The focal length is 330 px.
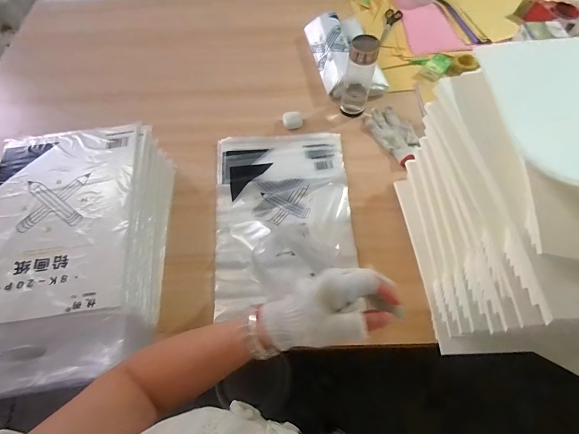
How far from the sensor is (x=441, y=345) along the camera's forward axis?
1.852 ft

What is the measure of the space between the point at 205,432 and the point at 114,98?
3.539ft

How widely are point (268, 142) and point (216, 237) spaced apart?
280 millimetres

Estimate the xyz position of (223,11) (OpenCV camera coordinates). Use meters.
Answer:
(-0.233, -0.720, 1.160)

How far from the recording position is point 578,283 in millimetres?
328

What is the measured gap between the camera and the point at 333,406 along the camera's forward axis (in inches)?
47.64

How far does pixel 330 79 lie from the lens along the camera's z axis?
2.963 ft

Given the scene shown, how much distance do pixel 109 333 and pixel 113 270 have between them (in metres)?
0.095

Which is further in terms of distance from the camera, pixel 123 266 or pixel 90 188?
pixel 90 188

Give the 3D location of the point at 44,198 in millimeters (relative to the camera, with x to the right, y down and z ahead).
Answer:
(-449, -33, 594)

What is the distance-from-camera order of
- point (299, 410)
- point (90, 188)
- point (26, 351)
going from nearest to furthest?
point (26, 351)
point (90, 188)
point (299, 410)

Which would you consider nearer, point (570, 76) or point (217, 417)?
point (217, 417)

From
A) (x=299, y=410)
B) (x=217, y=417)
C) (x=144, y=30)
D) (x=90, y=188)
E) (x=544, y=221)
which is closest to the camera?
(x=217, y=417)

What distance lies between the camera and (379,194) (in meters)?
0.758

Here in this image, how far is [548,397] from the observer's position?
4.204 ft

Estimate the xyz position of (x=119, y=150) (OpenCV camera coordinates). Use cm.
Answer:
(-33.3, -13.1, 64.0)

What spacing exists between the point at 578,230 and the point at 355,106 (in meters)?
0.619

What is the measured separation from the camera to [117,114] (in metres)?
1.075

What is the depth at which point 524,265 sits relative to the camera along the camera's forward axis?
36.2cm

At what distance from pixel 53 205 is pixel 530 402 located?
1.666 meters

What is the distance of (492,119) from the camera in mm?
430

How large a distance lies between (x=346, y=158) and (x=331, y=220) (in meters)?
0.207

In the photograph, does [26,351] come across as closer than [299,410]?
Yes
